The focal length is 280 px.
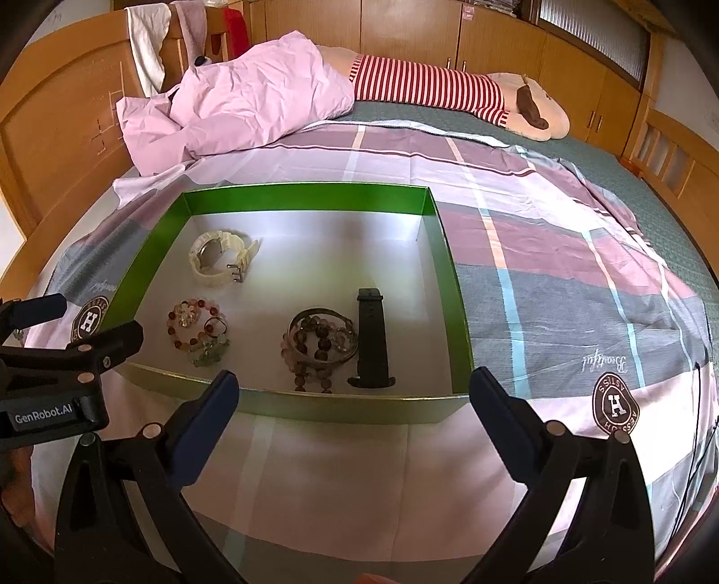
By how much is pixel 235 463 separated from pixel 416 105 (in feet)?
3.206

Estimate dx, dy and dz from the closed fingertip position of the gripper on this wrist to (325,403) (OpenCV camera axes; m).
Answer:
(-0.018, 0.024, 0.014)

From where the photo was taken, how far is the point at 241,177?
1.336 ft

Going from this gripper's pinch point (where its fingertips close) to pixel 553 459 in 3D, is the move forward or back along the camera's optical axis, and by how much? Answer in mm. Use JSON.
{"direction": "back", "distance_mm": 84}

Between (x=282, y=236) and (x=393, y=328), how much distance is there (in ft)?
0.528

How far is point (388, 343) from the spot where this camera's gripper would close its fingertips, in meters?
0.104

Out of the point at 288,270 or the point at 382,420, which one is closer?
the point at 382,420

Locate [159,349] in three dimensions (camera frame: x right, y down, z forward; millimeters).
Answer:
(-190, 55, 215)

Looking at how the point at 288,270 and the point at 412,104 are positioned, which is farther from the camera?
the point at 412,104

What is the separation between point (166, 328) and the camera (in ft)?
0.754

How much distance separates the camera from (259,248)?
29.5 centimetres

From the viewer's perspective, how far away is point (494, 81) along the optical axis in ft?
2.134

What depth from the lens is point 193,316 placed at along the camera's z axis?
9.36 inches

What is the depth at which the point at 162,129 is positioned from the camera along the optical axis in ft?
1.232

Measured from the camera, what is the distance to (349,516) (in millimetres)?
145

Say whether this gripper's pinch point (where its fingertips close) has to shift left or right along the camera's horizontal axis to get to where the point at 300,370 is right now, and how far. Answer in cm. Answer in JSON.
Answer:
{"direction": "left", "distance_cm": 4.3}

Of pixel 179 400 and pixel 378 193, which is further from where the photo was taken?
pixel 378 193

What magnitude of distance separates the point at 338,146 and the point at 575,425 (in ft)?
1.840

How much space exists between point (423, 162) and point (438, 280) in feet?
1.052

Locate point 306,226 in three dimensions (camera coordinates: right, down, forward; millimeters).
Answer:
(-53, -72, 291)

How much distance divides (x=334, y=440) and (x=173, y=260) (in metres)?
0.242

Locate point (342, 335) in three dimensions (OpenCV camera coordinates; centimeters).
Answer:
(-1.1, 3.6, 23.2)

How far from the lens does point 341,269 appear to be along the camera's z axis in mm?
280

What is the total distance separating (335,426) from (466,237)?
10.31 inches

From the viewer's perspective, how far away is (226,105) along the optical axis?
42.7cm

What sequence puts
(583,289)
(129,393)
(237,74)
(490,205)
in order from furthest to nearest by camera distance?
1. (237,74)
2. (490,205)
3. (583,289)
4. (129,393)

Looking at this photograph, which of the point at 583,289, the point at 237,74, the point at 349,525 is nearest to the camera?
the point at 349,525
